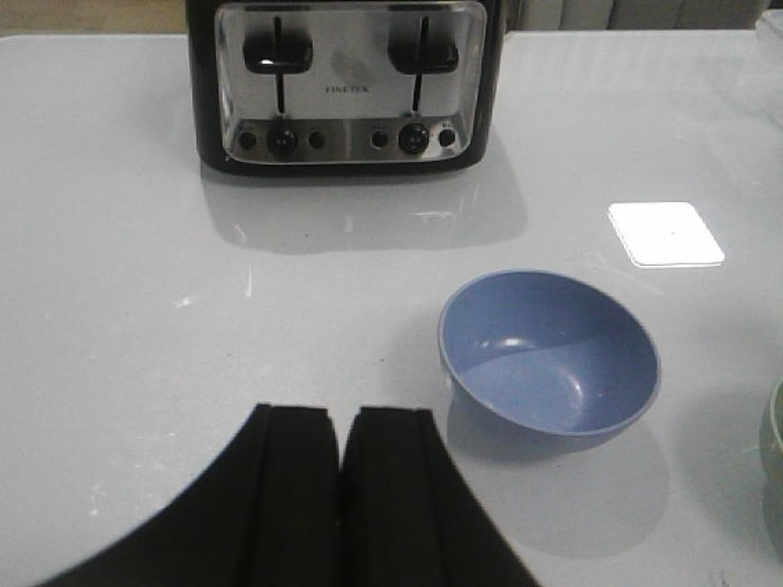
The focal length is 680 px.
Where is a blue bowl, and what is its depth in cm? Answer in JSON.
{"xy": [541, 349], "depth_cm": 48.0}
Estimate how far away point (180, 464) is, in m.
0.419
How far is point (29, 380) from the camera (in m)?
0.463
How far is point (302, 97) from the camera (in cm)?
56.9
